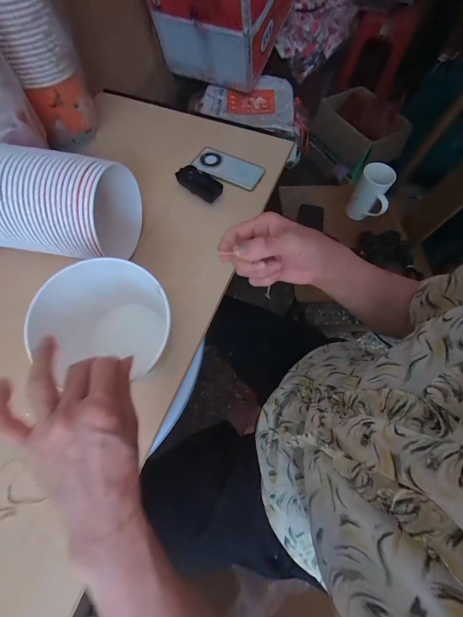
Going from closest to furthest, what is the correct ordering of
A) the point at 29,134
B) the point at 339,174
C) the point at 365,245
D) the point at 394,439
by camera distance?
the point at 394,439, the point at 29,134, the point at 365,245, the point at 339,174

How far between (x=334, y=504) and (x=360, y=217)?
799 millimetres

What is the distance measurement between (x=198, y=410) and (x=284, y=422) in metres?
0.690

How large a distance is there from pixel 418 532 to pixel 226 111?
123.9cm

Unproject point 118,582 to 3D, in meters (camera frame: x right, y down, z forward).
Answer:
(-0.082, 0.199, 0.185)

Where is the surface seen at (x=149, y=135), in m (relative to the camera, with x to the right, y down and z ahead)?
(-0.242, -0.513, 0.753)

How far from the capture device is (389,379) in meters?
0.263

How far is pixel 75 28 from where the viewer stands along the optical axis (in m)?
0.764

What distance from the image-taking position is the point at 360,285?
1.070 feet

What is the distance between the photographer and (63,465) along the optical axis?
18.5 centimetres

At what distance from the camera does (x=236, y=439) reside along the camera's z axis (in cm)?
54.5

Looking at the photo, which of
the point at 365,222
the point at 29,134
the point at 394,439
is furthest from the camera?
the point at 365,222

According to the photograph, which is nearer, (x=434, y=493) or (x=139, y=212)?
(x=434, y=493)

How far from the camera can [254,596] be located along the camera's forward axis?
19.43 inches

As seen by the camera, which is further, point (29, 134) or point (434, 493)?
point (29, 134)

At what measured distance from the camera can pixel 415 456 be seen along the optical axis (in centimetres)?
20.4

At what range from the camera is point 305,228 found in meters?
0.288

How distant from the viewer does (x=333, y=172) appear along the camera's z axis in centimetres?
141.2

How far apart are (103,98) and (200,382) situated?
3.203ft

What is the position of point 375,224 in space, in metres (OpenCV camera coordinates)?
(0.508, -0.295, 0.898)

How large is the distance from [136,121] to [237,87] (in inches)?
20.15

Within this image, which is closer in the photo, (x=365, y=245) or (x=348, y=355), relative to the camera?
(x=348, y=355)

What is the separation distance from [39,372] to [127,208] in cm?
36.7
